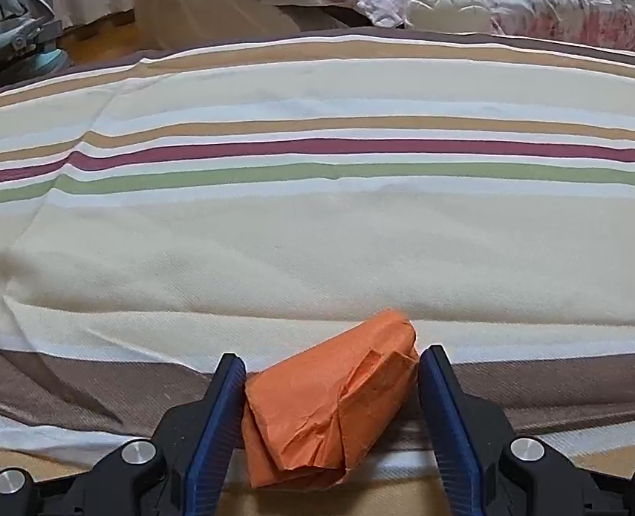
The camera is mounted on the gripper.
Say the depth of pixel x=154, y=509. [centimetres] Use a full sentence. The camera is separated from pixel x=154, y=509 by 6.6 centimetres.
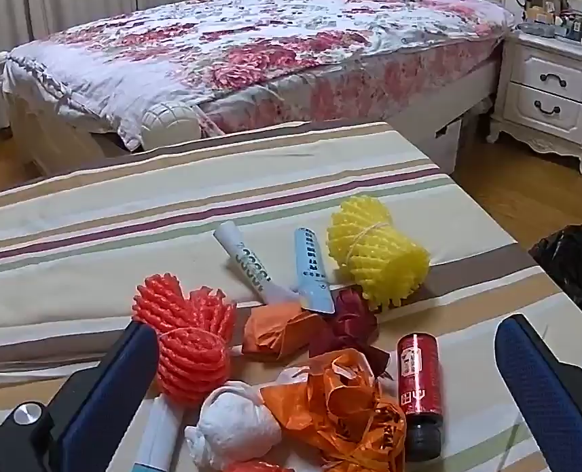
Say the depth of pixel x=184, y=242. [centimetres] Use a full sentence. The camera is separated from pixel x=184, y=242 by 33.9 centimetres.
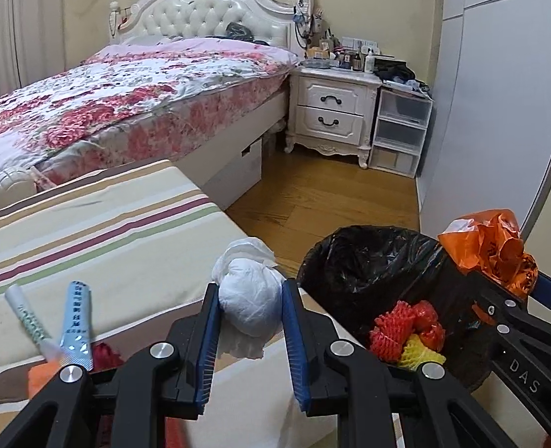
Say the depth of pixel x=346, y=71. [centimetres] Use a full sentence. The camera is separated from pixel x=346, y=71 by 165.6 centimetres.
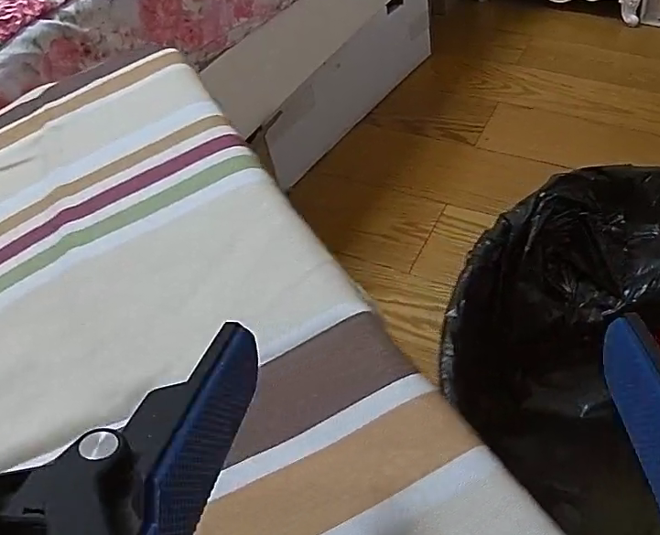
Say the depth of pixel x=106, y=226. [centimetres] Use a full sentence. The camera is separated from pixel x=106, y=226 by 24.5 centimetres.
